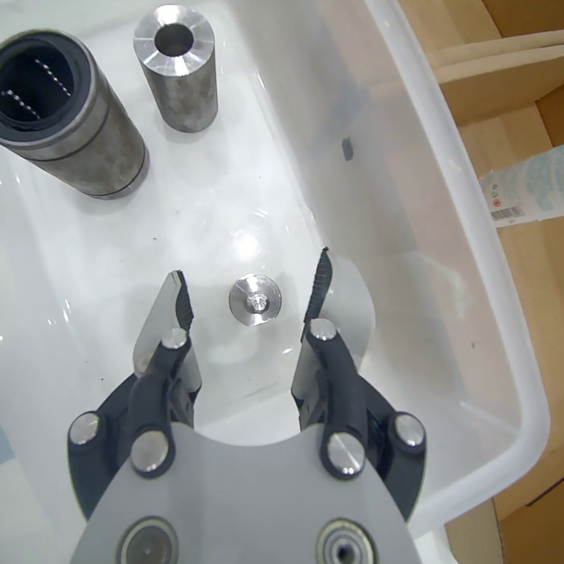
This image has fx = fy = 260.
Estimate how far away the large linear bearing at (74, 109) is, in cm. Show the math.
Physical size ≈ 4.7 cm
Opposite edges: (10, 149), (110, 88)
Apparent size = sqrt((110 - 10)^2 + (149 - 88)^2) = 117 px
Depth = focal length * physical size / apparent size = 260 * 4.7 / 117 = 10.4 cm
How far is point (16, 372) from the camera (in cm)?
15.4
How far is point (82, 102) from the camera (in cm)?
9.6
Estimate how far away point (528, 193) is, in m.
0.14
